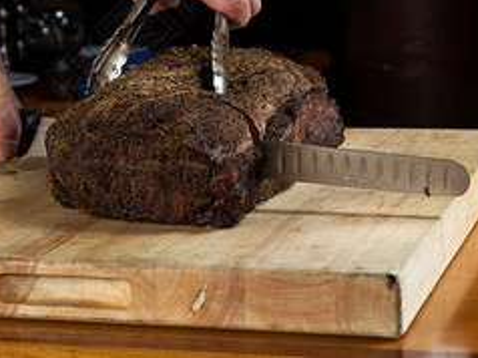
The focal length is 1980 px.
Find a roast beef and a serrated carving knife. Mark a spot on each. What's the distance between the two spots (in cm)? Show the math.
Roast beef: pixel (185, 137), depth ≈ 144.3 cm
Serrated carving knife: pixel (366, 169), depth ≈ 146.2 cm
Gap in the image plane ≈ 13.6 cm
Depth gap = 146.2 − 144.3 = 1.9 cm
Distance = √(gap in the image plane² + depth gap²) = √(13.6² + 1.9²) = 13.7 cm
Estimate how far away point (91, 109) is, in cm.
151.4
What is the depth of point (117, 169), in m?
1.47
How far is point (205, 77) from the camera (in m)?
1.66
